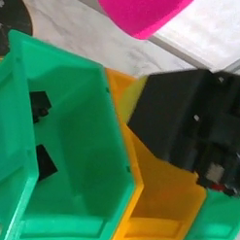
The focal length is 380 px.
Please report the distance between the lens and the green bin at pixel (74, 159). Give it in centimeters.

40.4cm

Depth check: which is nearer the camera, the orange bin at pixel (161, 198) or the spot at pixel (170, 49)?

the orange bin at pixel (161, 198)

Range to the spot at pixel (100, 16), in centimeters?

64.7cm

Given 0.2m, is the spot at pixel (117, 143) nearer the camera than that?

no

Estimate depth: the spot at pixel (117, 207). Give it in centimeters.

35.2cm

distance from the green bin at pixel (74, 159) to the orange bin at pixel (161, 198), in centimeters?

12.8cm

